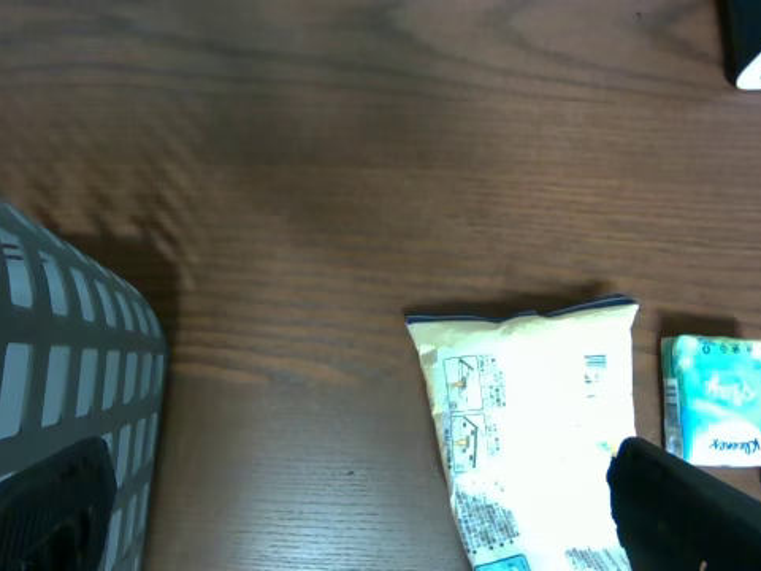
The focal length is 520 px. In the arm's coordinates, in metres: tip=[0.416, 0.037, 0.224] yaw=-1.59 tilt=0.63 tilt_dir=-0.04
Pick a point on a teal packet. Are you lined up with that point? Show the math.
Teal packet: pixel (718, 417)
Spot straight below the gripper: (348, 403)
Gap right in the picture ≈ 0.211 m
Gap up in the picture ≈ -0.005 m
Picture right, in the arm's axes = (cos(yaw), sin(yaw)) = (cos(-1.59), sin(-1.59)) = (-0.019, -1.000)
Picture up, in the arm's axes = (-sin(yaw), cos(yaw)) = (1.000, -0.019)
Move = gap right * picture right + gap up * picture up = 0.211 * (-0.019, -1.000) + (-0.005) * (1.000, -0.019) = (-0.009, -0.211) m
New position = tip + move = (0.416, 0.037) + (-0.009, -0.211) = (0.407, -0.174) m
Length of the move = sqrt((-0.009)^2 + (-0.211)^2) = 0.211 m
Lined up (within 0.02 m)? 0.211 >= 0.02, so no
